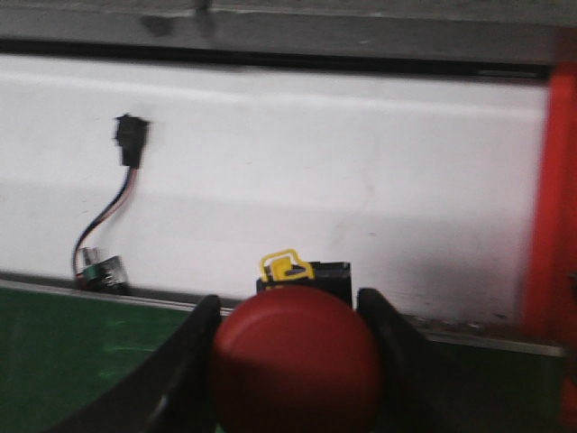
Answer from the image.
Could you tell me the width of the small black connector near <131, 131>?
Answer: ~2.1 centimeters.
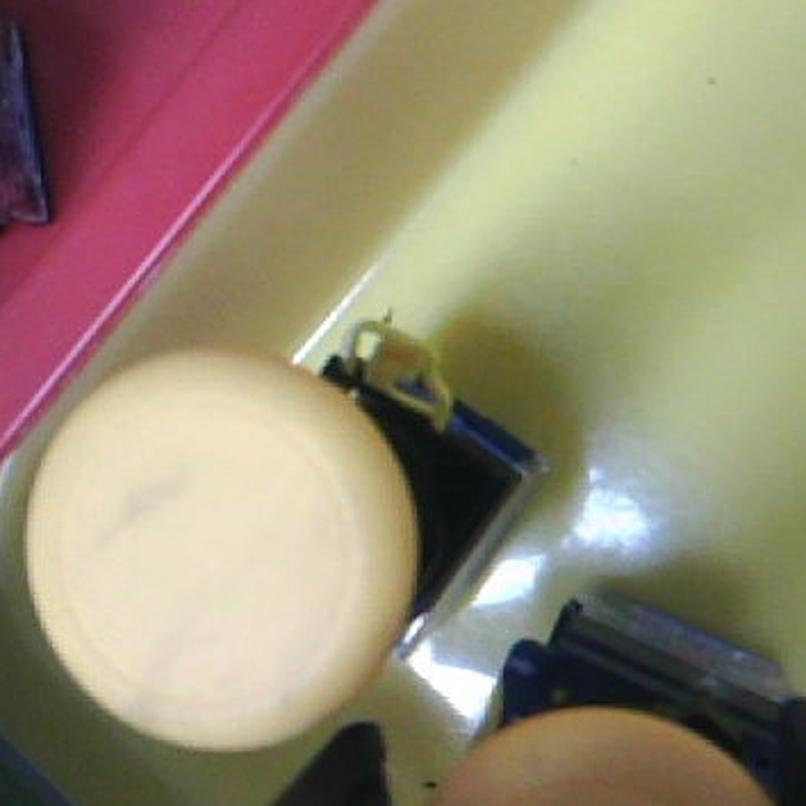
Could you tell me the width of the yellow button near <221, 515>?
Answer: ~3.8 centimeters.
